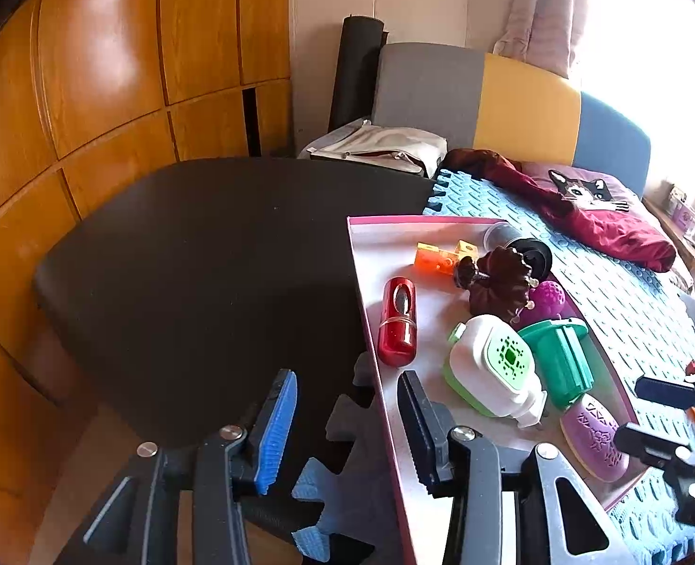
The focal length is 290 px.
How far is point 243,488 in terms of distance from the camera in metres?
0.059

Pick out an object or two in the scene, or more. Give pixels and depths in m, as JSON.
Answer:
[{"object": "dark table", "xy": [206, 264], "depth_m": 0.300}]

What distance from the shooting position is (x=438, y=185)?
0.425 metres

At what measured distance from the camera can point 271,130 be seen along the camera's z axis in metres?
1.153

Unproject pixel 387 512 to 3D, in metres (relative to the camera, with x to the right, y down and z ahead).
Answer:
(0.022, 0.124, 0.120)

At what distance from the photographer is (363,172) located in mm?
488

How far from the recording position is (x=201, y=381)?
19.1cm

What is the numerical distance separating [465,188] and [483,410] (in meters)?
0.379

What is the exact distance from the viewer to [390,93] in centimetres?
88.1

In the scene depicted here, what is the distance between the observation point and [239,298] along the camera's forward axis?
0.257 meters

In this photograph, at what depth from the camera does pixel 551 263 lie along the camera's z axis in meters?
0.223

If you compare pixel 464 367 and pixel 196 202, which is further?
pixel 196 202

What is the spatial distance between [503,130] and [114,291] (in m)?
1.102

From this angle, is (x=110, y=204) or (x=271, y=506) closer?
(x=271, y=506)

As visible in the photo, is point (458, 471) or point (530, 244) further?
point (530, 244)

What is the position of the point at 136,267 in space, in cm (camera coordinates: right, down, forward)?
(-27.1, -2.3, 30.2)

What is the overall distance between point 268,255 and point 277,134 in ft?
3.743

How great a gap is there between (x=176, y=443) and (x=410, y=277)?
0.233m
